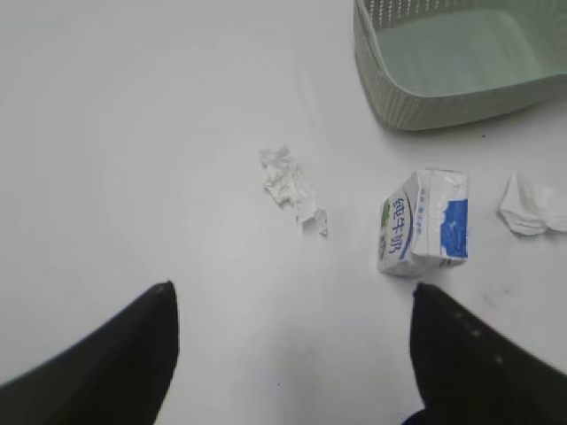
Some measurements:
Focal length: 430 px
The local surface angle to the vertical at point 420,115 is 8 degrees.
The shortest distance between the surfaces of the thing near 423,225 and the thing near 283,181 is 5 centimeters.
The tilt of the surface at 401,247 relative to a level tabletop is 86 degrees.
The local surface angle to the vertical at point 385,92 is 9 degrees.
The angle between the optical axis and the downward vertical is 15 degrees.
